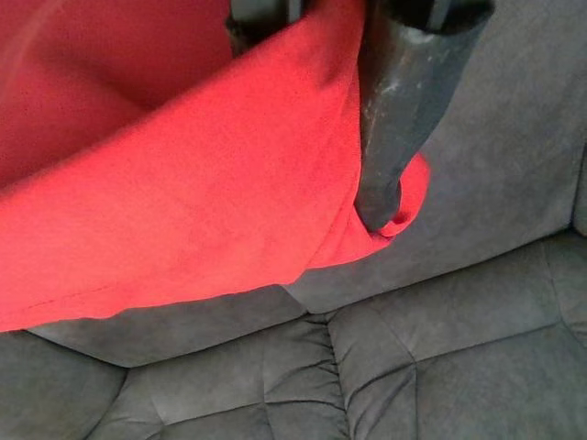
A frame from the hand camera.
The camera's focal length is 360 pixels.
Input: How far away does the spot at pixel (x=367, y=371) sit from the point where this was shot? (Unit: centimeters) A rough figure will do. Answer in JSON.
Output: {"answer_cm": 65}
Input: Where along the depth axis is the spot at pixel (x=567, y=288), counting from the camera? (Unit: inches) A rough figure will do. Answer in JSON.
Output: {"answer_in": 21}
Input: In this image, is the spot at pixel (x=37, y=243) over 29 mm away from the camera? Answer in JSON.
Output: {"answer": true}
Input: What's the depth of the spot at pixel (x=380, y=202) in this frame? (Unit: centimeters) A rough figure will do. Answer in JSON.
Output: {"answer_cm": 8}
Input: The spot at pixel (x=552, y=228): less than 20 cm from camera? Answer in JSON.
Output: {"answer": false}
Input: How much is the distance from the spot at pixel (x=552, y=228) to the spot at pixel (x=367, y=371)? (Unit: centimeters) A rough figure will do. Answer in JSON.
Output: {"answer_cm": 39}
